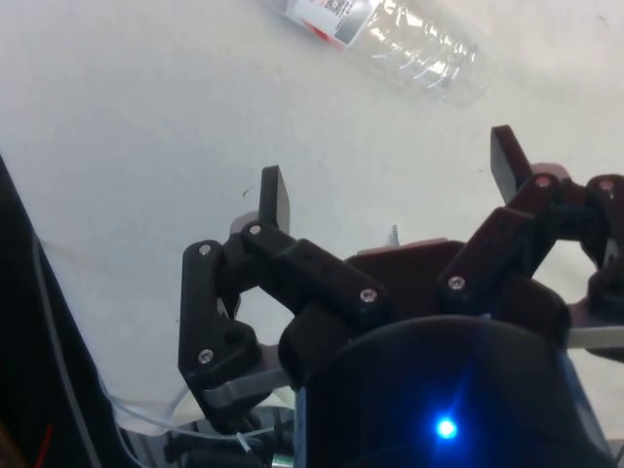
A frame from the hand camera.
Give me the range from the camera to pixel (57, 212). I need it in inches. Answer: About 23.6 in
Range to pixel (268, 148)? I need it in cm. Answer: About 55.0 cm
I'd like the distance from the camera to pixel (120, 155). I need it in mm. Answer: About 556 mm
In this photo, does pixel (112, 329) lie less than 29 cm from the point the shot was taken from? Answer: No
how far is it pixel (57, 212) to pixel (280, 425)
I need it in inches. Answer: About 15.8 in
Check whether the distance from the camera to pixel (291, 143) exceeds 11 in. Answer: Yes
